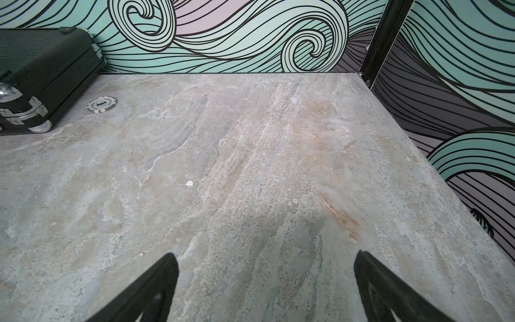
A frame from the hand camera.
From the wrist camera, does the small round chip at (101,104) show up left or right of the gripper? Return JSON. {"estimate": "left"}
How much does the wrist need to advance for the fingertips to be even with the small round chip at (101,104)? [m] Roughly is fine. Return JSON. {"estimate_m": 0.24}
